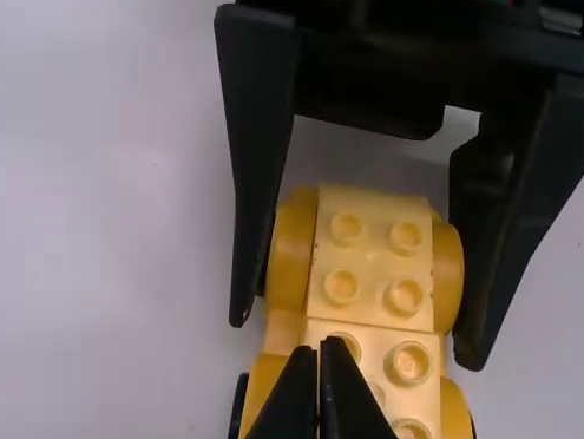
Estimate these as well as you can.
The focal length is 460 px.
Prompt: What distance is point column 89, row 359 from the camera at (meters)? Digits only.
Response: 0.140

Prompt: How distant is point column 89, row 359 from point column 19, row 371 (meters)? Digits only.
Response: 0.019

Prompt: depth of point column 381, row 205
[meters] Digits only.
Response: 0.124

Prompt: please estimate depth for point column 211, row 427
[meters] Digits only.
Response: 0.134

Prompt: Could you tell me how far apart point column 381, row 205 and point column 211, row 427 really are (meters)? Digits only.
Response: 0.079

